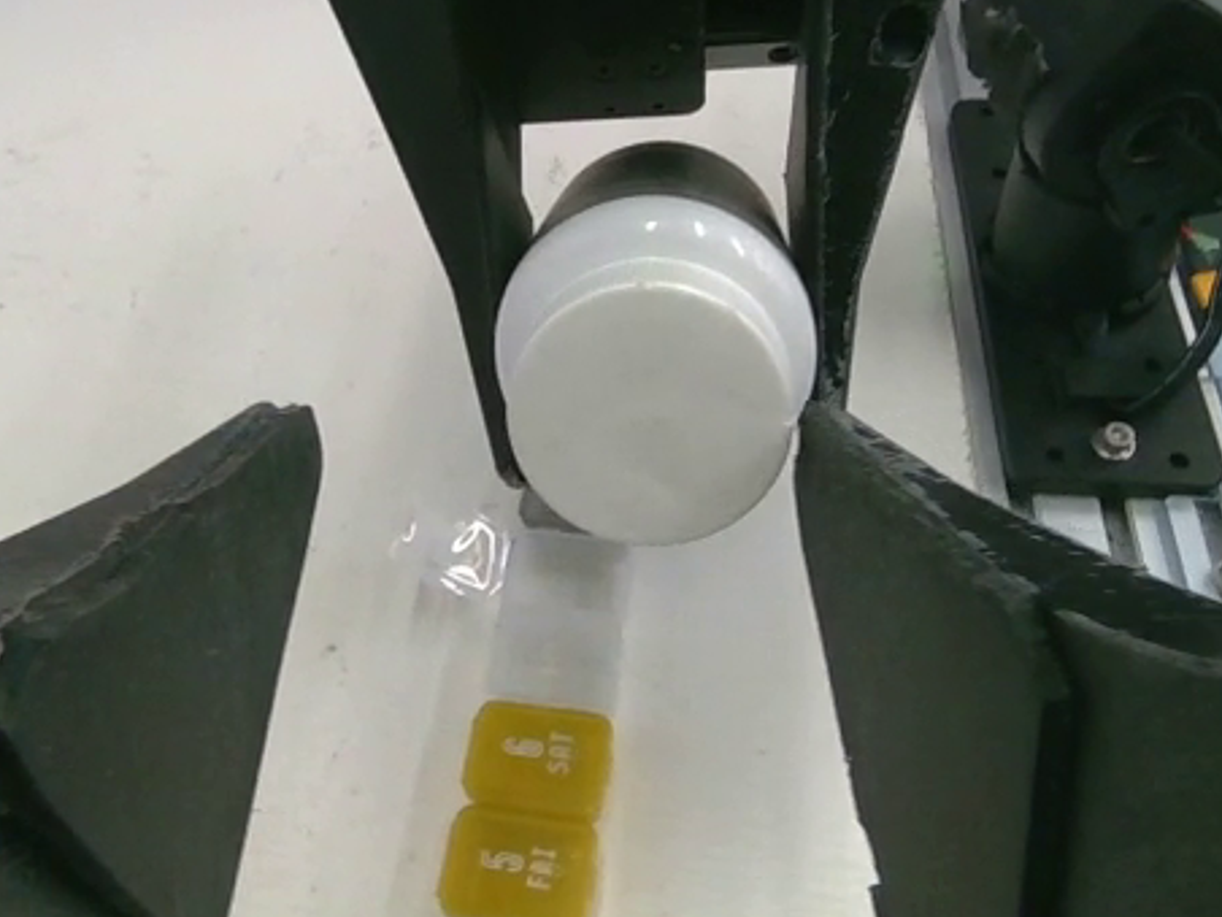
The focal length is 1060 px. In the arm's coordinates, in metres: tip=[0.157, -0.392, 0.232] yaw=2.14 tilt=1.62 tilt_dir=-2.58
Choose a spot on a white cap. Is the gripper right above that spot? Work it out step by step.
White cap: pixel (652, 331)
Going straight down, the gripper lands at: (550, 431)
Gap right in the picture ≈ 0.015 m
Gap up in the picture ≈ 0.003 m
Picture right, in the arm's axes = (cos(yaw), sin(yaw)) = (cos(2.14), sin(2.14)) = (-0.539, 0.842)
Picture up, in the arm's axes = (-sin(yaw), cos(yaw)) = (-0.842, -0.539)
Move = gap right × picture right + gap up × picture up = 0.015 × (-0.539, 0.842) + 0.003 × (-0.842, -0.539) = (-0.011, 0.011) m
New position = tip + move = (0.157, -0.392) + (-0.011, 0.011) = (0.146, -0.381) m
Length of the move = √((-0.011)² + 0.011²) = 0.016 m
Lined up (within 0.02 m)? 0.016 < 0.02, so yes
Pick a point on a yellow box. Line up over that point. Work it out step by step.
Yellow box: pixel (523, 872)
Going straight down, the gripper lands at: (550, 431)
Gap right in the picture ≈ -0.030 m
Gap up in the picture ≈ -0.010 m
Picture right, in the arm's axes = (cos(yaw), sin(yaw)) = (cos(2.14), sin(2.14)) = (-0.539, 0.842)
Picture up, in the arm's axes = (-sin(yaw), cos(yaw)) = (-0.842, -0.539)
Move = gap right × picture right + gap up × picture up = -0.030 × (-0.539, 0.842) + (-0.010) × (-0.842, -0.539) = (0.025, -0.020) m
New position = tip + move = (0.157, -0.392) + (0.025, -0.020) = (0.182, -0.412) m
Length of the move = √(0.025² + (-0.020)²) = 0.032 m
Lined up before the move (within 0.02 m)? 0.032 ≥ 0.02, so no
